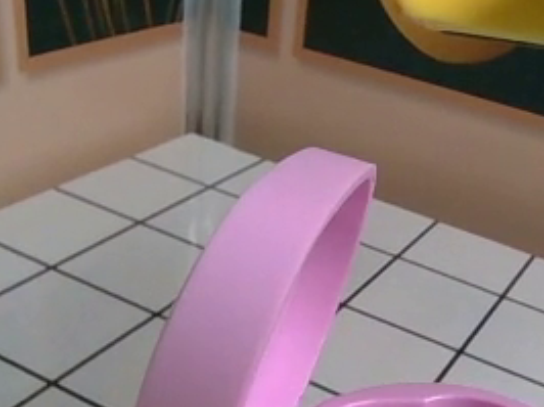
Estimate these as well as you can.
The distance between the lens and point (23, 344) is 0.555 metres.
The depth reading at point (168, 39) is 0.881 metres.
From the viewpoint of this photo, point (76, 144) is 0.804 metres away.
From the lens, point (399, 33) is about 0.808 metres away.
